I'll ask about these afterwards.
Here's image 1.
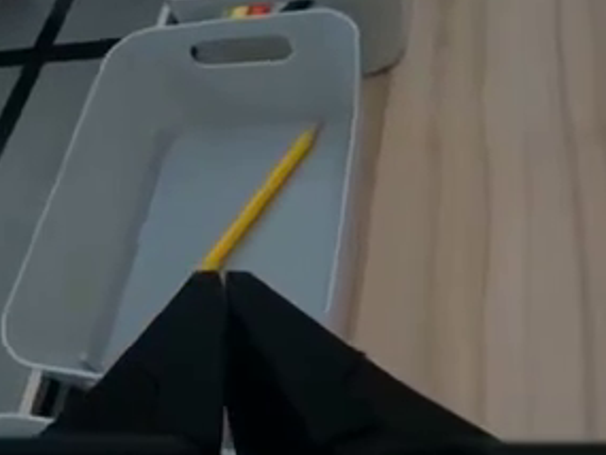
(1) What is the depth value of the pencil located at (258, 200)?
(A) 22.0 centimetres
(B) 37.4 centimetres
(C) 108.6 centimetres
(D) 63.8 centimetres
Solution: B
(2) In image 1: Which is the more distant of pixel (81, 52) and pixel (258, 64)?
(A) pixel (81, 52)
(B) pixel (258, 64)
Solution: A
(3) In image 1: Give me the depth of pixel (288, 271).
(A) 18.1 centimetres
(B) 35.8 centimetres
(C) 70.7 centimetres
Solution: B
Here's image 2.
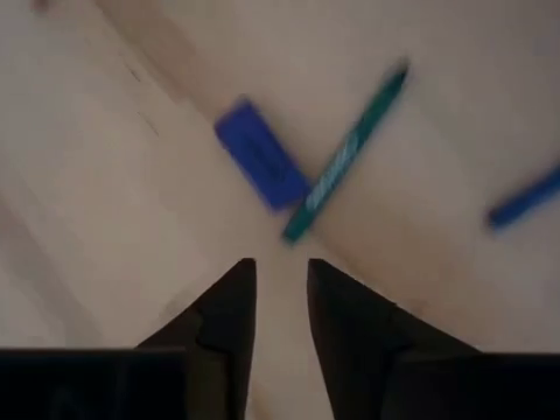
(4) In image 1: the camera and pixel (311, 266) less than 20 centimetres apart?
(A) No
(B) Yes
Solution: A
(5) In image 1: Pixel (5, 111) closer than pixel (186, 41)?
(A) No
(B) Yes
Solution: A
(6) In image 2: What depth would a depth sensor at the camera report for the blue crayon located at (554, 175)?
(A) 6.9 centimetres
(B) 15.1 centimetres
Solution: B
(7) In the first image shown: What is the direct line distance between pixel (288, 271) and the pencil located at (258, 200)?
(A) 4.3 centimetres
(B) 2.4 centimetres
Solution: A
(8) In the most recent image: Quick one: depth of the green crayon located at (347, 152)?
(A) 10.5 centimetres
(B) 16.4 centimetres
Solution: B
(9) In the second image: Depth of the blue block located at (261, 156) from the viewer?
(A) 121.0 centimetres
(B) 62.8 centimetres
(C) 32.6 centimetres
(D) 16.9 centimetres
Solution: D
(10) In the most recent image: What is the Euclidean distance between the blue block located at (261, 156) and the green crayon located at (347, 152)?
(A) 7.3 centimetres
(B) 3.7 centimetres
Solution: B
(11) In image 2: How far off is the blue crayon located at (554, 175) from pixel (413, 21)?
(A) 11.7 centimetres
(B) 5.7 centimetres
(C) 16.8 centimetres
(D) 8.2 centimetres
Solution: D
